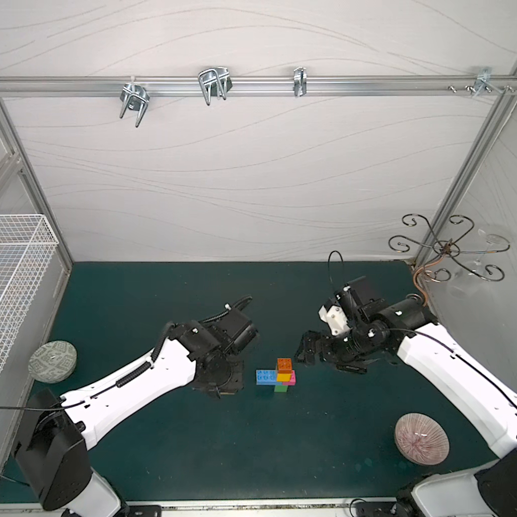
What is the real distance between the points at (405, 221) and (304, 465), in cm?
62.0
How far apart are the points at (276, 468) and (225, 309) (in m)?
0.414
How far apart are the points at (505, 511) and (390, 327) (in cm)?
25.6
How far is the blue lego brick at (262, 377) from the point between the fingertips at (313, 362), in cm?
16.1
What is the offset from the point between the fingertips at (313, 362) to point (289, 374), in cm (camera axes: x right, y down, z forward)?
-3.9, 4.2, 7.5
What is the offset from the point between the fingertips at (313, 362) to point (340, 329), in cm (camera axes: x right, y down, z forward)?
3.7, -7.7, -7.0
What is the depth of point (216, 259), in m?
1.268
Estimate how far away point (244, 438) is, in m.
0.876
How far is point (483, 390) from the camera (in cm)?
46.9
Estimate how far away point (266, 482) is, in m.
0.806
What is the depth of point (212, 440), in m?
0.860
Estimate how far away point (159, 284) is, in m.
1.181
